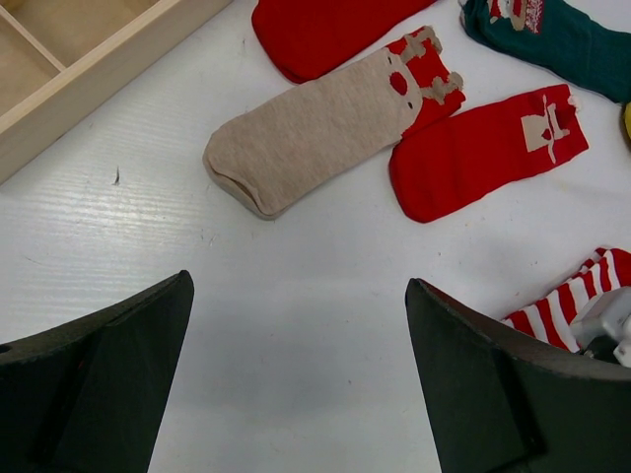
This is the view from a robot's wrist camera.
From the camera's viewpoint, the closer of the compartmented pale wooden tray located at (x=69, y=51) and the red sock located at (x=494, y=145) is the compartmented pale wooden tray.
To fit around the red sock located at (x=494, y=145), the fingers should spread 79 millimetres.
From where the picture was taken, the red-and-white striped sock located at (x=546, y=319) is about 391 millimetres away.
